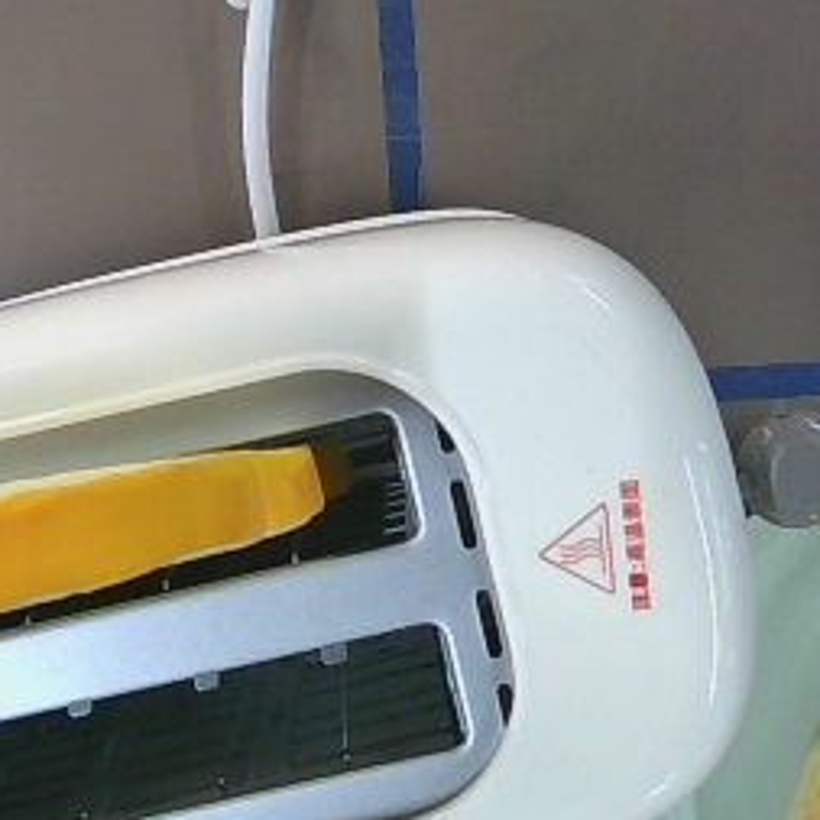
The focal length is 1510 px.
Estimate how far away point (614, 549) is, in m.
0.280
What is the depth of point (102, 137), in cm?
42.8
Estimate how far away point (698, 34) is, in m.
0.426
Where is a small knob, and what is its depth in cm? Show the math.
Pixel: (798, 465)
Edges: (795, 410), (795, 526)
Span in pixels = 526 - 410 = 116 px
Real span: about 2.4 cm
Distance from the camera = focal length * real span / span in pixels = 1510 * 2.4 / 116 = 31.2 cm
